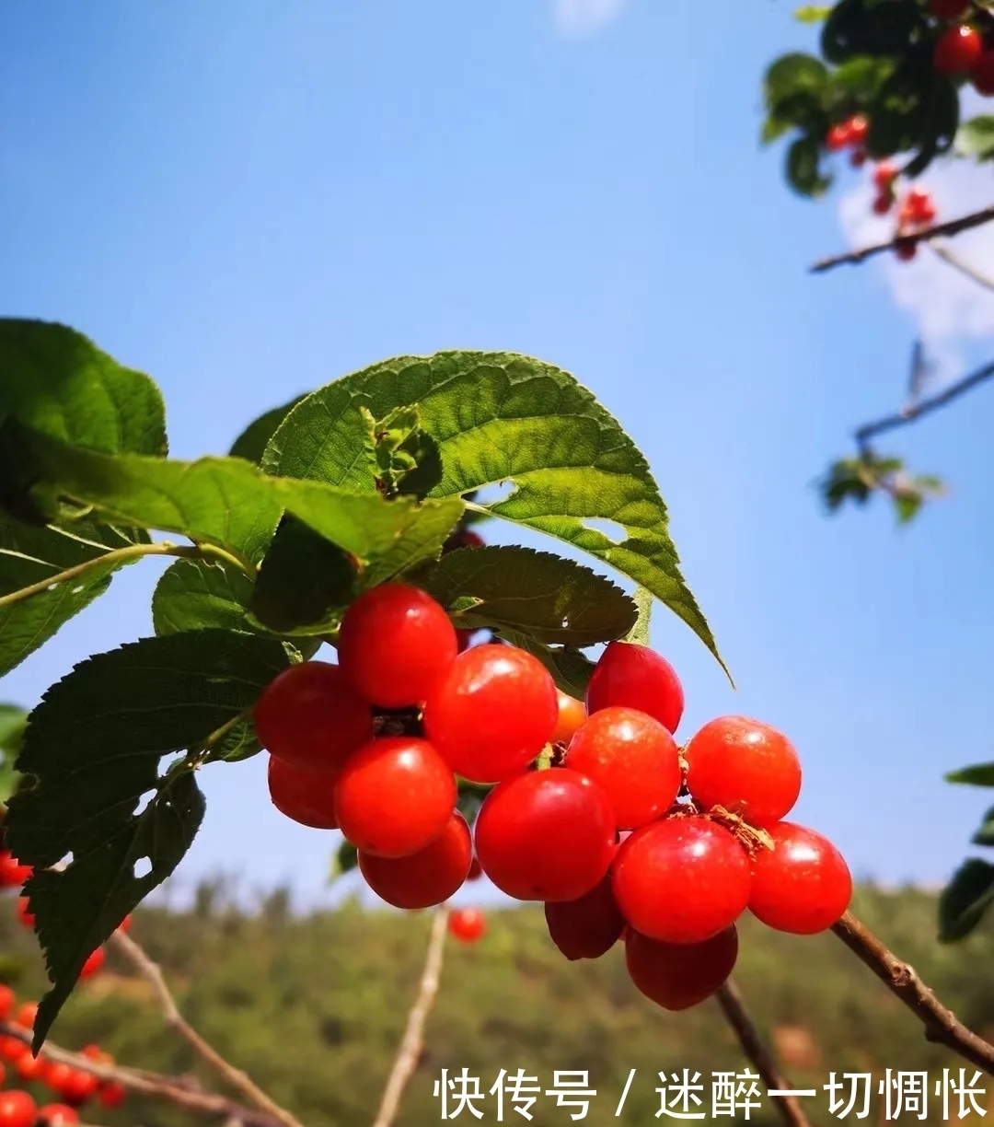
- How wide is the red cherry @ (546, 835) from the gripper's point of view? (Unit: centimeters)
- 1.4cm
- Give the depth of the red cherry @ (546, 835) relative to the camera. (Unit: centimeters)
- That's 14.1cm.
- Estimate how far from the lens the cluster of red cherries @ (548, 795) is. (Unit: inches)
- About 5.6in.
